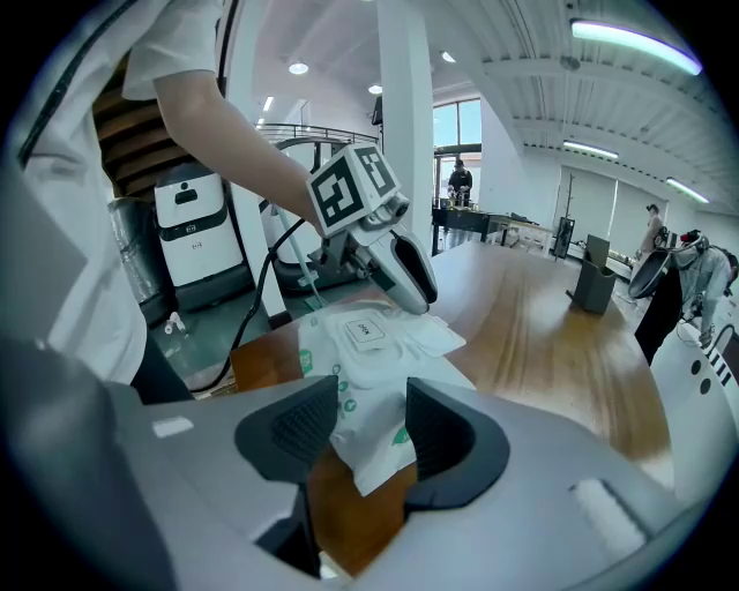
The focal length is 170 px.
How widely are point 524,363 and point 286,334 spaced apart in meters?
0.329

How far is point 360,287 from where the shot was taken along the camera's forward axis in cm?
134.8

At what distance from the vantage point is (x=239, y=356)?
194 mm

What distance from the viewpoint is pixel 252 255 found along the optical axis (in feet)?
2.667

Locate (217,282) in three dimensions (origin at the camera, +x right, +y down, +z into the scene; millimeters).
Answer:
(-1193, -80, 1088)

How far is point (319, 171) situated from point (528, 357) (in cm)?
33.6

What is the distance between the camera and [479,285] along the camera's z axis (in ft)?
1.180

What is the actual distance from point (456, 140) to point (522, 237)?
3.525m

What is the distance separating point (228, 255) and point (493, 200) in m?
5.729

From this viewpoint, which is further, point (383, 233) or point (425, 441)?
point (383, 233)

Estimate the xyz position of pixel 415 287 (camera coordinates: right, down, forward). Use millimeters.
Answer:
(48, -5, 190)

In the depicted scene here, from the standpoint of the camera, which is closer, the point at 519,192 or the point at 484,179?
the point at 519,192

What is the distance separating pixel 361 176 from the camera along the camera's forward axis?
133 millimetres

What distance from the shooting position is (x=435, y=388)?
82 mm

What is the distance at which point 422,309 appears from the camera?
7.75 inches

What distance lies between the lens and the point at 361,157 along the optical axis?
0.448ft

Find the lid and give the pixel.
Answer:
[367,331]
